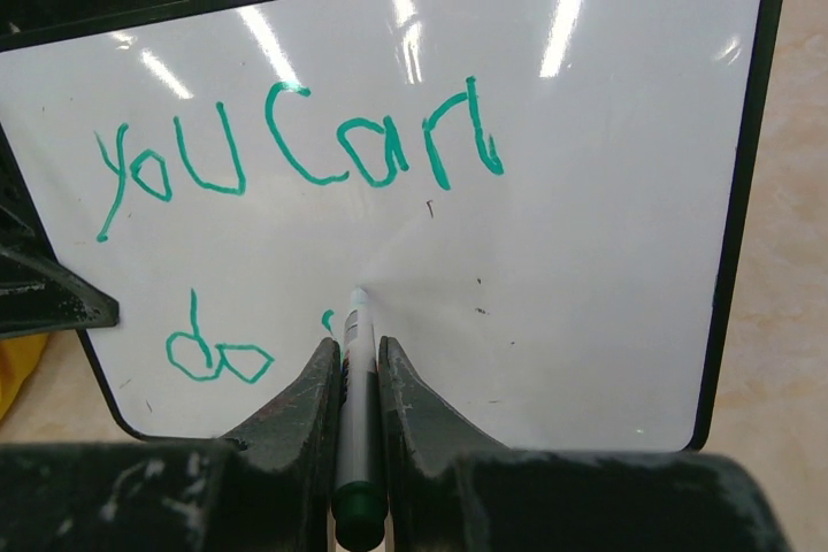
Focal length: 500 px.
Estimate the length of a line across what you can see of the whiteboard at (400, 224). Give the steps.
Physical size ~ 29.5 cm
Edges: (44, 224), (725, 224)
Size in the image = 725 - 44 = 681 px
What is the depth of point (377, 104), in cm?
18.7
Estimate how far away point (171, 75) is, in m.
0.196
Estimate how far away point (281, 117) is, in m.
0.196
